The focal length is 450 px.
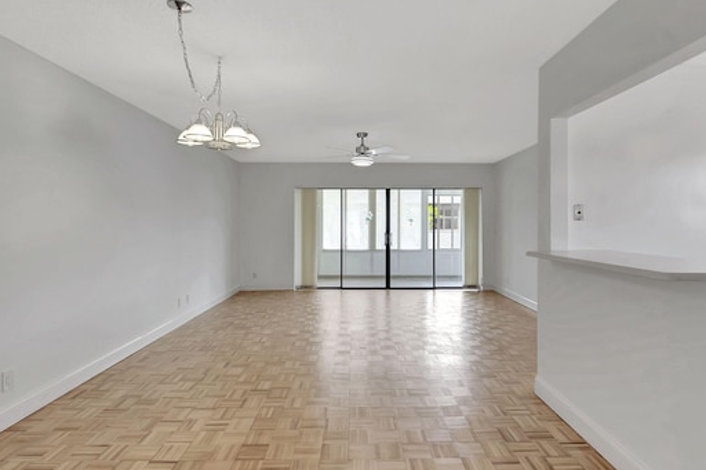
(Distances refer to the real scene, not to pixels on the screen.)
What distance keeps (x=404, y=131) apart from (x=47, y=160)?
12.0ft

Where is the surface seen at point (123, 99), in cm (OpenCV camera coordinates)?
(-209, -124, 417)

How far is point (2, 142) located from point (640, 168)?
4.06 m

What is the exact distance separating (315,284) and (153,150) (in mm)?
4531

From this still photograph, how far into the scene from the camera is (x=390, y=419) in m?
2.84

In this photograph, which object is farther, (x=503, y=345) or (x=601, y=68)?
(x=503, y=345)

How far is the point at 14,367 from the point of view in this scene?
9.53ft

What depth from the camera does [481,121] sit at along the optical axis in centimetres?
495

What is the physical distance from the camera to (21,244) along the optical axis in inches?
117

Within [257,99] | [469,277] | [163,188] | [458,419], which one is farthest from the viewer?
[469,277]

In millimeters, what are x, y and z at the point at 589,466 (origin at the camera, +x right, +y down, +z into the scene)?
(1201, 1173, 2256)

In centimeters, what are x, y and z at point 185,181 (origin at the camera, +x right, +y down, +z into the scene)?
(-207, -67, 566)

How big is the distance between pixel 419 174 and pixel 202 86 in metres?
5.17

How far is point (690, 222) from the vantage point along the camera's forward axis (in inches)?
114

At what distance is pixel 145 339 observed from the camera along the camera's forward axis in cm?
462

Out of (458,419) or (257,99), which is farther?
(257,99)

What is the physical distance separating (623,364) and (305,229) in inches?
273

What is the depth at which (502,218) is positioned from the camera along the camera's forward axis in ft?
26.0

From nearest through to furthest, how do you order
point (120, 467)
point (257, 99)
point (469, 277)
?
point (120, 467)
point (257, 99)
point (469, 277)

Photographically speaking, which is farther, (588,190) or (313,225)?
(313,225)

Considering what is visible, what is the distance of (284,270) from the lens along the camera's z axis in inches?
330

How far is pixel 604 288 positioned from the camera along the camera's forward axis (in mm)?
2360

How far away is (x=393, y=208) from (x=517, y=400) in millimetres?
6702
